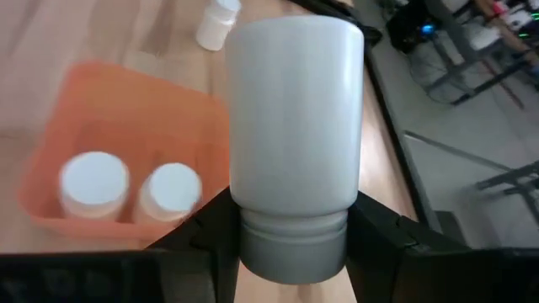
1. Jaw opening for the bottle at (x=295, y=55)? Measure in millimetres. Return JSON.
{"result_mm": 39}
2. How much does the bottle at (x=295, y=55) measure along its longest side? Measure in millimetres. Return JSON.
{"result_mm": 73}
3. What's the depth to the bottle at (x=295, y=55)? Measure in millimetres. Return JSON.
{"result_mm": 70}
